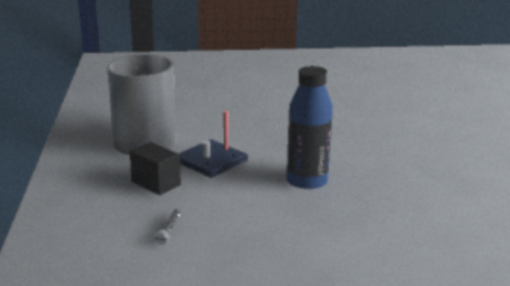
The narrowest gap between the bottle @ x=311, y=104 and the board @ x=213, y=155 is 5.8 cm.
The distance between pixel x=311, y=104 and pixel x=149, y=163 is 18.6 cm.
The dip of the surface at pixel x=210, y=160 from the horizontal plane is 5 deg.
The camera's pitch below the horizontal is 26 deg.
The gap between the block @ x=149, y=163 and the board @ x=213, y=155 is 3.6 cm.
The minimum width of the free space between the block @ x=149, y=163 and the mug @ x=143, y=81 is 4.3 cm.
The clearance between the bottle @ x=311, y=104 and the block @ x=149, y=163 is 12.1 cm.
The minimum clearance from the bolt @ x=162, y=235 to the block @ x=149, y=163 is 4.9 cm.
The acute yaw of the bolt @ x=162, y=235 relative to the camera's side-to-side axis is 77 deg.
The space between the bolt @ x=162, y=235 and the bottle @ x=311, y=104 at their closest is 14.1 cm.
